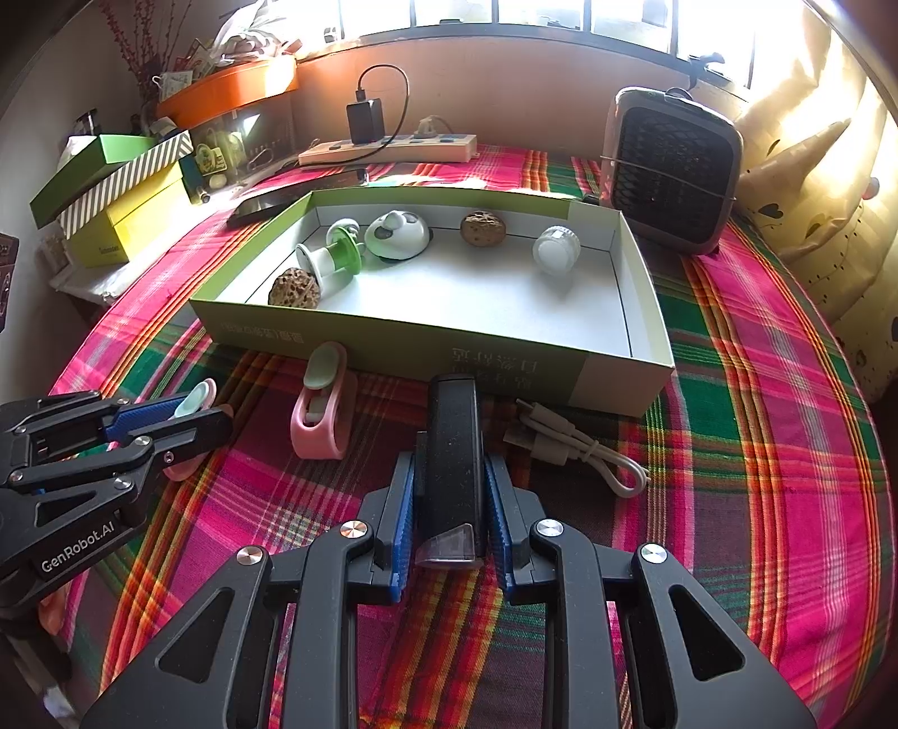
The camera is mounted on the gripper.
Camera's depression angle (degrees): 49
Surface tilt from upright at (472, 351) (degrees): 2
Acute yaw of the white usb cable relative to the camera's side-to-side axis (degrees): 26
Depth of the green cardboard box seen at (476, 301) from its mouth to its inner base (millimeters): 35
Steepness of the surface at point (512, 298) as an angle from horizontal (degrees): 2
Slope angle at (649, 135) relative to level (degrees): 84
